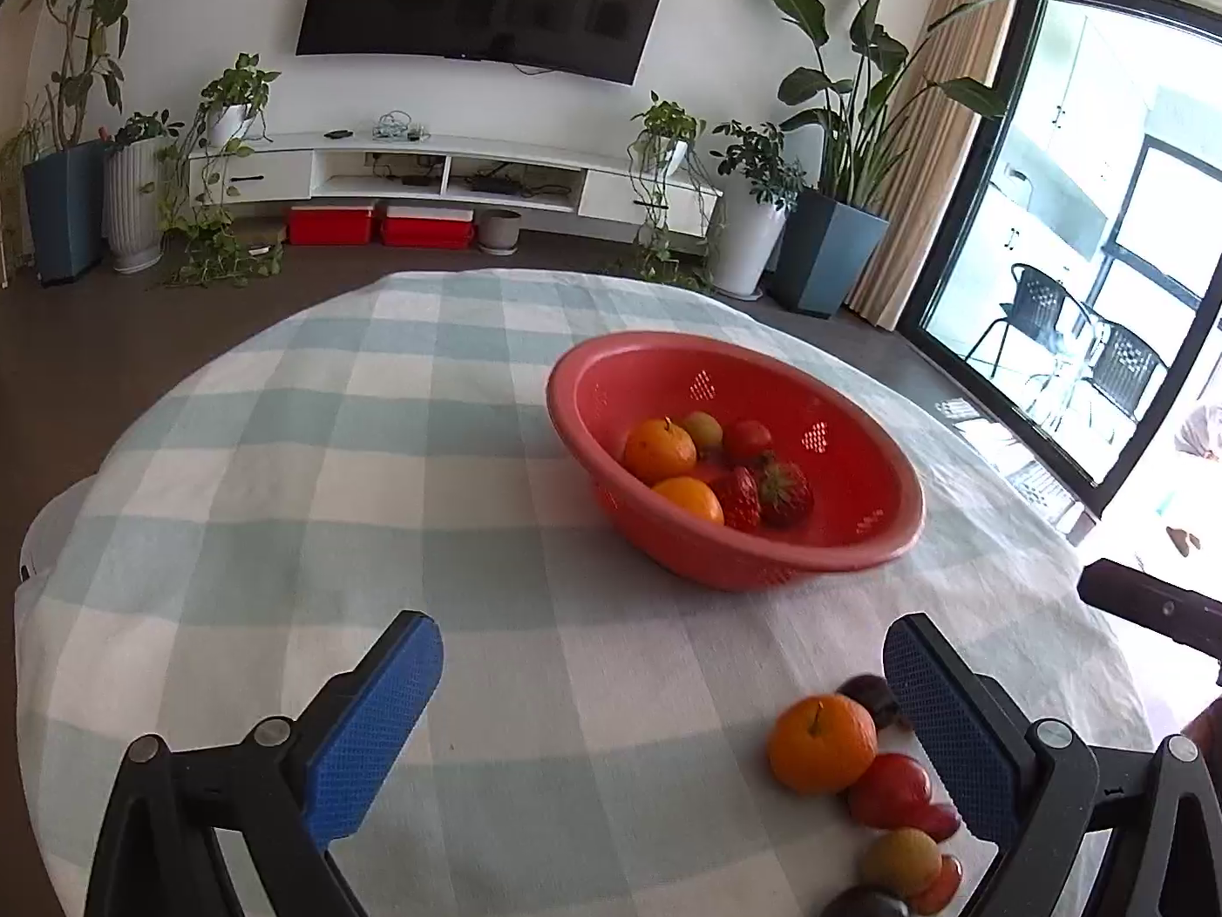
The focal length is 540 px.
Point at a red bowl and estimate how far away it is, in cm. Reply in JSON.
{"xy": [607, 383], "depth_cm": 29.9}
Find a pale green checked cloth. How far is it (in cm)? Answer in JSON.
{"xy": [583, 852], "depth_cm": 13.9}
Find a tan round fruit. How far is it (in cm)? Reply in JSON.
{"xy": [903, 859], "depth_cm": 13.6}
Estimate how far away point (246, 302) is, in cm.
119.1
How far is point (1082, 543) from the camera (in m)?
1.437
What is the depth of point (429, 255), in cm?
173.5
